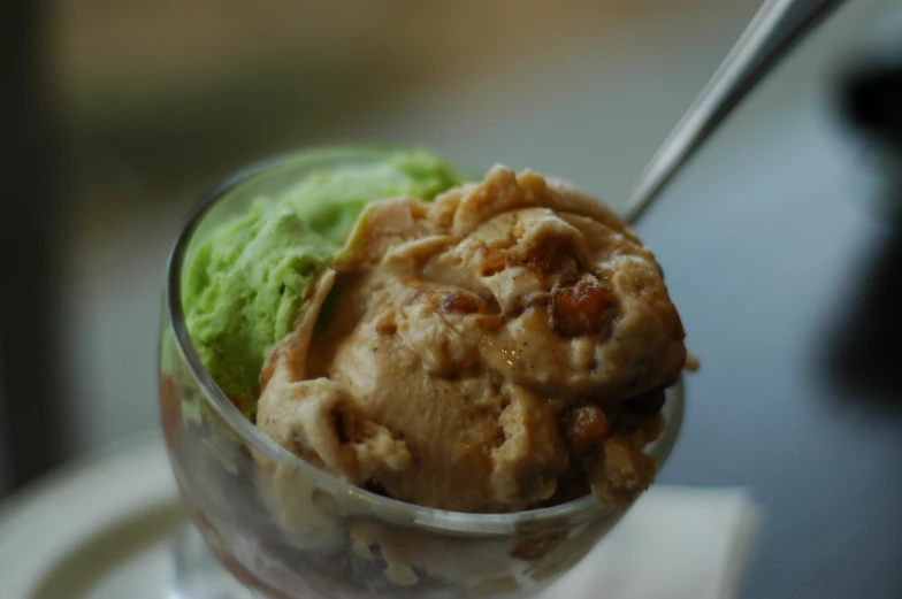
Prompt: What is the distance between the camera and the green ice cream scoop, in mm? Roughly is fine.
Response: Approximately 233 millimetres.

